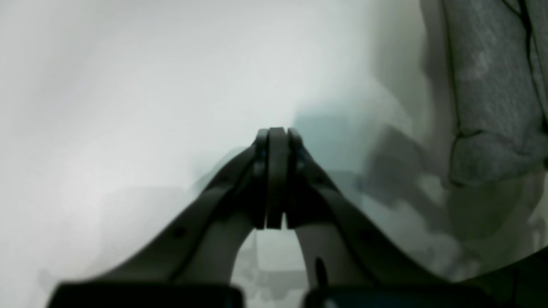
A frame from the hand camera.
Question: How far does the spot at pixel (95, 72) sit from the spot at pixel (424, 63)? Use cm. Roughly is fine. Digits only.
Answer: 21

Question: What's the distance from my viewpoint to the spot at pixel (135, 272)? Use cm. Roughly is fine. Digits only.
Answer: 5

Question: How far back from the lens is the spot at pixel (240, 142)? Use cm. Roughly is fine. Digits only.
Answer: 15

